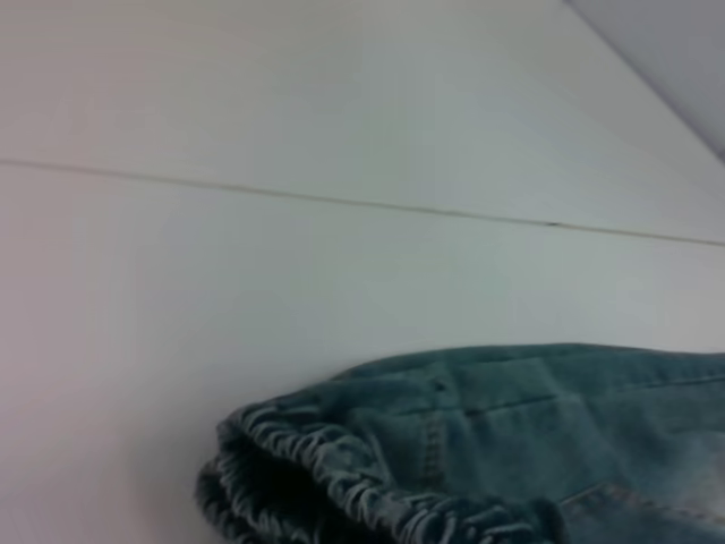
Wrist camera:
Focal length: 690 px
Query: Would you say the shorts seen at (510,443) lies more than 70 cm from where the camera is?
Result: Nope.
Query: Going by depth from the camera, is pixel (403,448) the nearer one relative to pixel (399,333)?
Result: Yep.
Query: For this image, determine the depth of pixel (711,290).
Result: 63.0 cm.
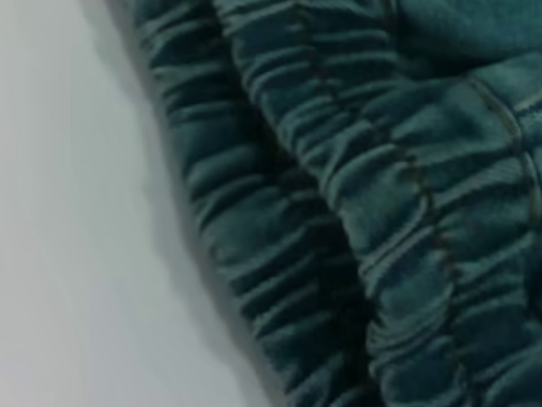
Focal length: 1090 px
Query: Would you say the gathered waist seen at (389,170) lies more than 17 cm from where the camera is?
Result: Yep.
Query: For this image, determine the depth of pixel (348,287).
Result: 21.4 cm.
